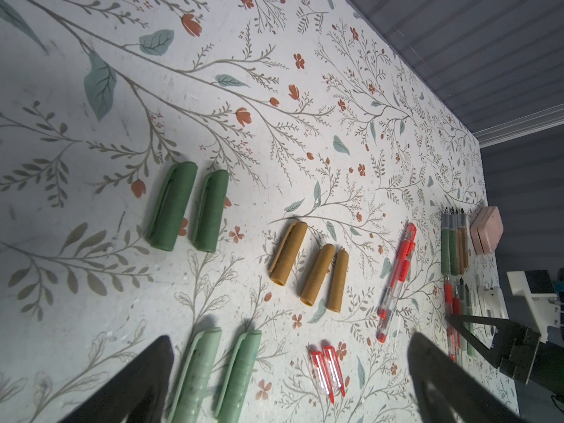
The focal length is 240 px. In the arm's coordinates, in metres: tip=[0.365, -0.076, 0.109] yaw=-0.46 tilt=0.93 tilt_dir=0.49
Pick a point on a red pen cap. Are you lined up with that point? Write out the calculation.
Red pen cap: pixel (329, 351)
Going straight down, the gripper lands at: (207, 315)
Error right in the picture ≈ 0.117 m
Error up in the picture ≈ -0.040 m
Picture right, in the arm's axes = (cos(yaw), sin(yaw)) = (cos(-0.46), sin(-0.46)) = (0.896, -0.444)
Picture up, in the arm's axes = (-sin(yaw), cos(yaw)) = (0.444, 0.896)
Move = error right × picture right + error up × picture up = 0.117 × (0.896, -0.444) + (-0.040) × (0.444, 0.896) = (0.087, -0.088) m
Target = tip + move = (0.365, -0.076) + (0.087, -0.088) = (0.452, -0.164) m
Distance to move = √(0.087² + (-0.088)²) = 0.124 m
Lined up (within 0.02 m)? 0.124 ≥ 0.02, so no
